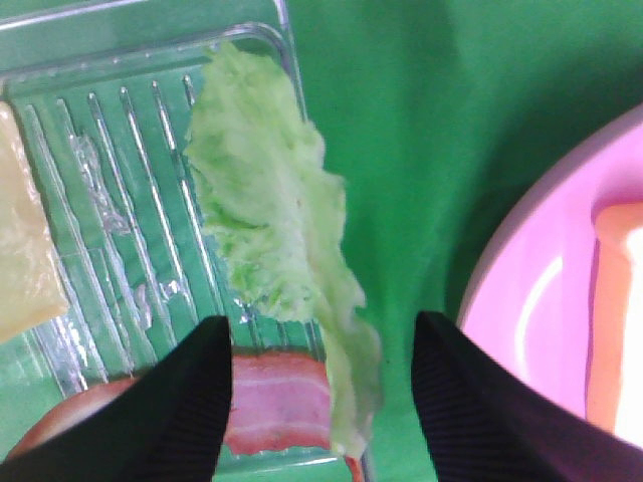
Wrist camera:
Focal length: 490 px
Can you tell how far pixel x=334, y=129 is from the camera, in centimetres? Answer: It's about 17.0 cm away.
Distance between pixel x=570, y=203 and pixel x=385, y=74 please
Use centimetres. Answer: About 7.6 cm apart.
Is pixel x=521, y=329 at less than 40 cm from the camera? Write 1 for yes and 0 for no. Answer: 1
